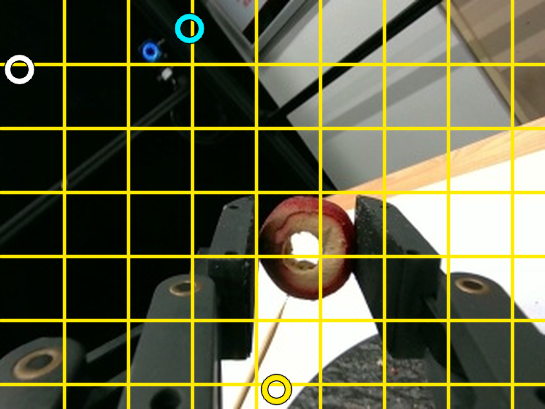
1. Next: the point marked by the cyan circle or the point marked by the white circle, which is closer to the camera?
point marked by the white circle
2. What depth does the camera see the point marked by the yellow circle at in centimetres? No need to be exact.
33
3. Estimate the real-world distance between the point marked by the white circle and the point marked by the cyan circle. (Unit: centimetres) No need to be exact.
58
